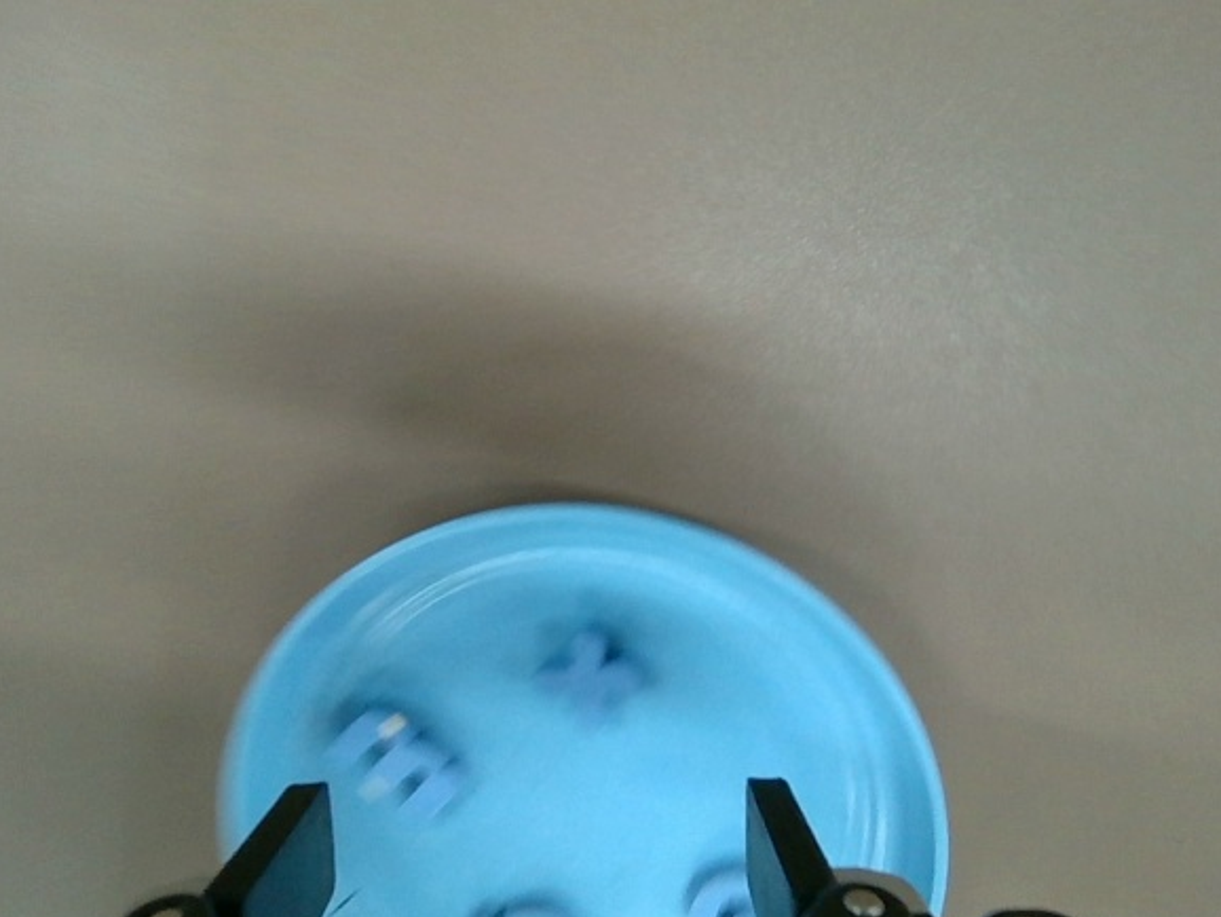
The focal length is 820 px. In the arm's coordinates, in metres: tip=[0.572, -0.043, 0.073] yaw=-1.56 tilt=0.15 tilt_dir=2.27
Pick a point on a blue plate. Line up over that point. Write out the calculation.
Blue plate: pixel (537, 700)
Where the gripper would land: (579, 666)
Error right in the picture ≈ -0.013 m
Error up in the picture ≈ -0.011 m
Picture right, in the arm's axes = (cos(yaw), sin(yaw)) = (cos(-1.56), sin(-1.56)) = (0.011, -1.000)
Picture up, in the arm's axes = (-sin(yaw), cos(yaw)) = (1.000, 0.011)
Move = error right × picture right + error up × picture up = -0.013 × (0.011, -1.000) + (-0.011) × (1.000, 0.011) = (-0.011, 0.013) m
Target = tip + move = (0.572, -0.043) + (-0.011, 0.013) = (0.561, -0.030) m
Distance to move = √((-0.011)² + 0.013²) = 0.017 m
Lined up to begin with (within 0.02 m)? 0.017 < 0.02, so yes
